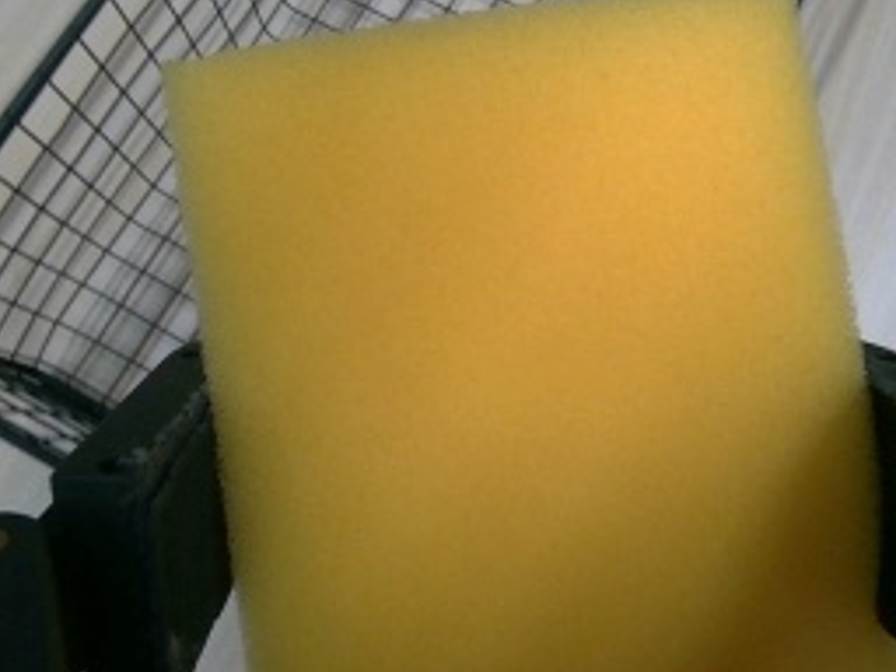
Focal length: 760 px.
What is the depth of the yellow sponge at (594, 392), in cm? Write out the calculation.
Actual span ≈ 6.7 cm
Endpoints: (222, 446), (856, 355)
Span in pixels = √((856 - 222)² + (446 - 355)²) = 640 px
Distance from the camera = focal length · actual span / span in pixels = 760 · 6.7 / 640 = 8.0 cm
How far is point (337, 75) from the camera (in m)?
0.07
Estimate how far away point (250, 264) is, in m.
0.07
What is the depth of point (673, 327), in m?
0.07
